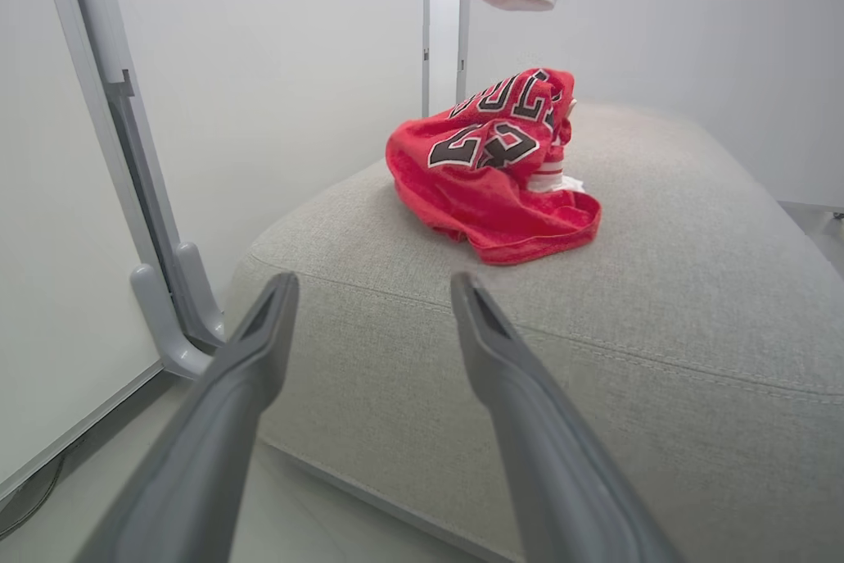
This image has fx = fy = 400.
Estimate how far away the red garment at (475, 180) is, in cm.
34.7
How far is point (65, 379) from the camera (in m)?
0.50
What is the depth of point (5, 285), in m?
0.43
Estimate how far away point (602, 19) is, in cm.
104.4
